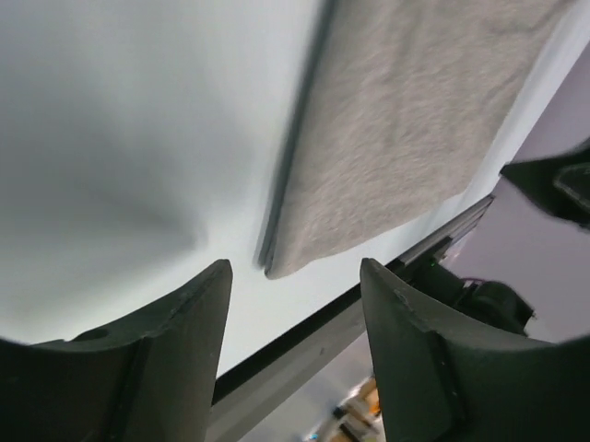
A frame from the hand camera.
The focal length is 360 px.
Of the two, the grey t-shirt seen at <396, 120> and the surface at <64, 285>, which one is farther back?
[1] the surface at <64, 285>
[2] the grey t-shirt seen at <396, 120>
[2]
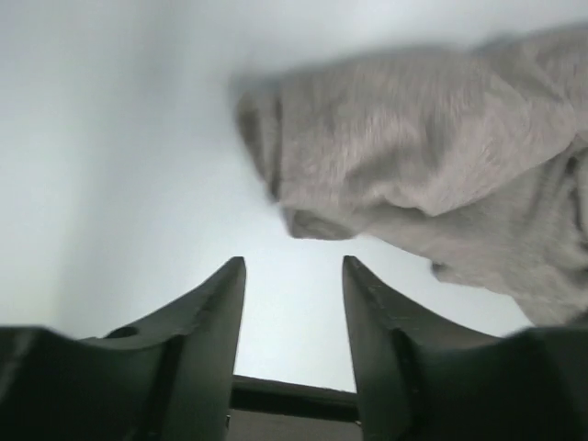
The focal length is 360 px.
Of the two, the surface at <556, 310> and the grey t-shirt seen at <432, 175>, which one is farther back?
[1] the grey t-shirt seen at <432, 175>
[2] the surface at <556, 310>
[2]
